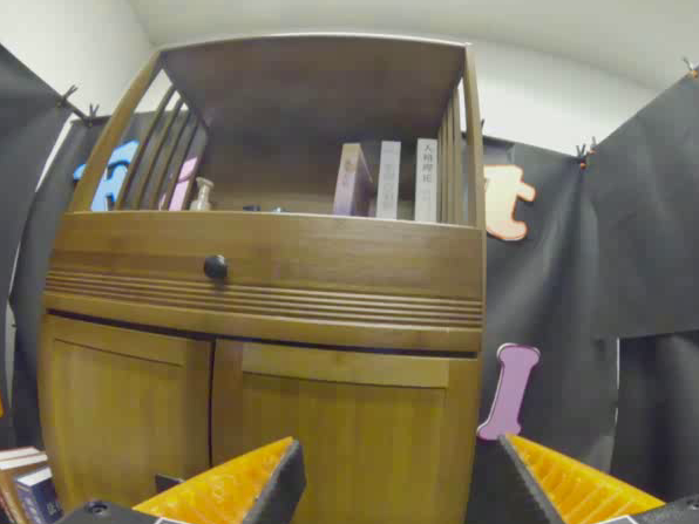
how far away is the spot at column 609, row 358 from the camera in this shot 35.1 inches.
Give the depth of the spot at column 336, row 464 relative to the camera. 12.7 inches.
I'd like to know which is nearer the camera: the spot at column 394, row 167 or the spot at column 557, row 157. The spot at column 394, row 167.
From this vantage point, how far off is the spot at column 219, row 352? 14.0 inches.
